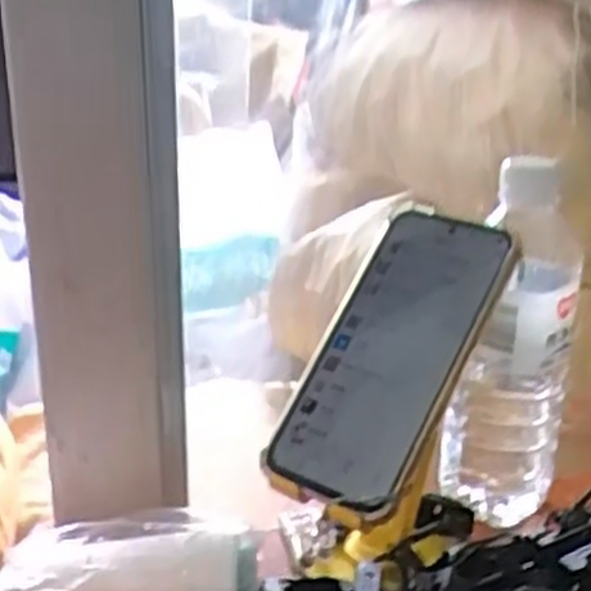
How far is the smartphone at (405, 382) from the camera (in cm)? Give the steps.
Edges: (461, 221), (318, 500)
Physical size parallel to the image plane ≈ 16.4 cm
Size in the image = sqrt((461 - 318)^2 + (500 - 221)^2) = 314 px
Focal length ≈ 970 px
Distance = focal length * physical size / size in the image = 970 * 16.4 / 314 = 50.7 cm
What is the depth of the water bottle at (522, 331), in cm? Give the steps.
Edges: (537, 155), (488, 525)
Physical size parallel to the image plane ≈ 21.5 cm
Size in the image = sqrt((537 - 488)^2 + (525 - 155)^2) = 373 px
Distance = focal length * physical size / size in the image = 970 * 21.5 / 373 = 55.9 cm
